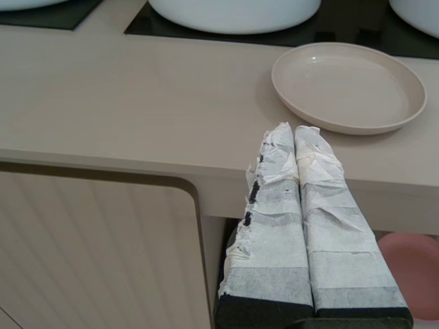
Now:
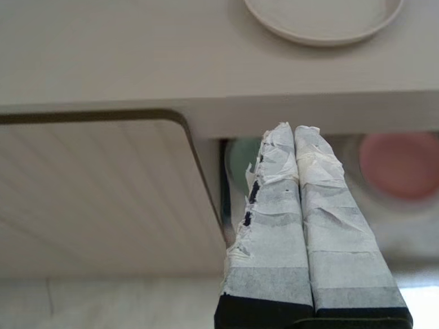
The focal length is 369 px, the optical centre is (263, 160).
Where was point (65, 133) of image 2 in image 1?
[70, 190]
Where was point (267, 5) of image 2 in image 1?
[293, 94]
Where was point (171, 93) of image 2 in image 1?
[188, 161]
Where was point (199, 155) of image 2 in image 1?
[204, 234]
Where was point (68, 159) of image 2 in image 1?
[66, 220]
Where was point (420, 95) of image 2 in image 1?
out of view
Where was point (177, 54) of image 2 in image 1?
[200, 126]
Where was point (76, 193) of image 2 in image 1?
[64, 261]
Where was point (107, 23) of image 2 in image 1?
[138, 92]
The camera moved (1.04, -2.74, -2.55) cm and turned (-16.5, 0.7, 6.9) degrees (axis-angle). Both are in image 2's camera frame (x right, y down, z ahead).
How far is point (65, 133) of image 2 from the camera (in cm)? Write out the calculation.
In image 1: (70, 190)
Lens distortion: small
With the camera's turn undone = (70, 190) rotated by (16.5, -0.7, -6.9) degrees = (61, 107)
Parallax in y = 107 - 133 = -26 px
Pixels from centre = 107 - 160 = -53 px
Depth = (focal length * move down - pixels from centre * move ahead) / parallax = (369 * (-2.74) - (-53) * (-2.55)) / (-26) = (-1011.06 - 135.15) / (-26) = -1146.21 / (-26) = 44.1 cm
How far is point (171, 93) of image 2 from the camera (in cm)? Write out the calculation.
In image 1: (188, 161)
Lens distortion: small
With the camera's turn undone = (188, 161) rotated by (16.5, -0.7, -6.9) degrees = (174, 62)
Parallax in y = 62 - 93 = -31 px
Pixels from centre = 62 - 160 = -98 px
Depth = (focal length * move down - pixels from centre * move ahead) / parallax = (369 * (-2.74) - (-98) * (-2.55)) / (-31) = (-1011.06 - 249.9) / (-31) = -1260.96 / (-31) = 40.7 cm
